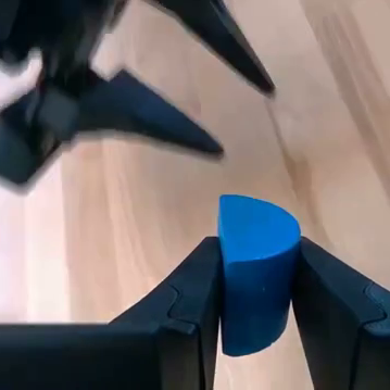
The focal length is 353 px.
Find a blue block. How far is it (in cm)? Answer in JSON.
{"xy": [253, 265], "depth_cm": 8.5}
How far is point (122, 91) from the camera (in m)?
0.17
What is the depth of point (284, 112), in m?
0.23
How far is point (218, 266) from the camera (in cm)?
8.7
